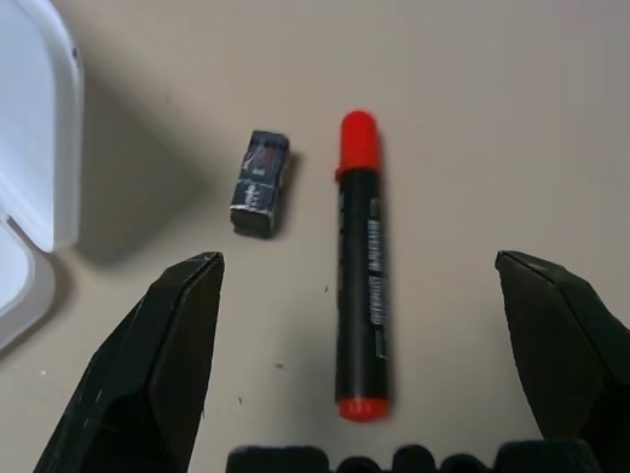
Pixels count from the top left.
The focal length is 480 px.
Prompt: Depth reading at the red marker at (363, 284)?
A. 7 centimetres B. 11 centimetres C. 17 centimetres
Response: C.

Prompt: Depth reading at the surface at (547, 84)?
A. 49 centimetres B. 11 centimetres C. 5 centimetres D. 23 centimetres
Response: D.

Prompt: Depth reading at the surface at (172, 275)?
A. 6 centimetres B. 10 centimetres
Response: B.

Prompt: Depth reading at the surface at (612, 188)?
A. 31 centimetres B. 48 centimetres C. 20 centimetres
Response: C.

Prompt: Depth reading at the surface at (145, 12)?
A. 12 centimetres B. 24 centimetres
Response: B.

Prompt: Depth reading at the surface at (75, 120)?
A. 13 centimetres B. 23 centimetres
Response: A.

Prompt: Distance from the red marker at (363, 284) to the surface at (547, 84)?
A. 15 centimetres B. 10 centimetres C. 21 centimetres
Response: A.

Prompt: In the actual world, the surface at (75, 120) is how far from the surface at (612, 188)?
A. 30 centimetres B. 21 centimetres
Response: B.

